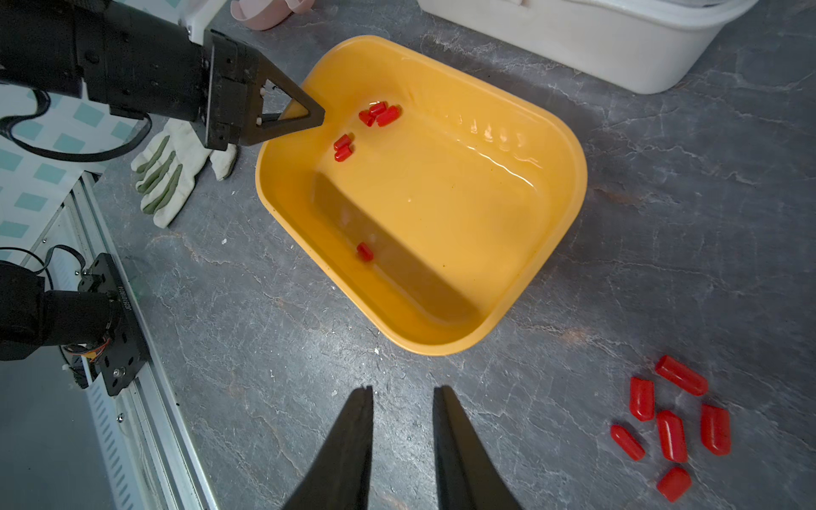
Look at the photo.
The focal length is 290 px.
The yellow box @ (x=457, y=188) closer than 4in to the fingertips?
no

